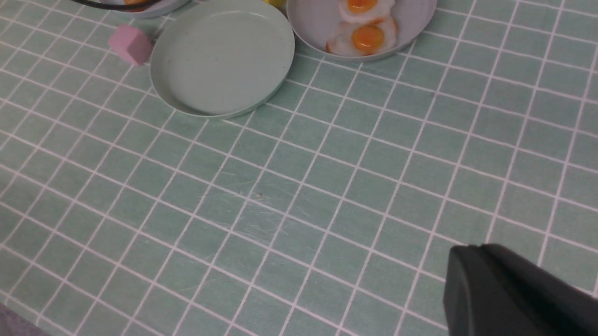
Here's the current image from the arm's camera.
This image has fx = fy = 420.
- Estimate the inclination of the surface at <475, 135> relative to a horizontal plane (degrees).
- roughly 0°
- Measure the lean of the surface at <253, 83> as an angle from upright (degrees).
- roughly 89°
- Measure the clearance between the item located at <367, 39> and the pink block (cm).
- roughly 27 cm
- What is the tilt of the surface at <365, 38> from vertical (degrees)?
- roughly 88°
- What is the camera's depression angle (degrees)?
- roughly 62°
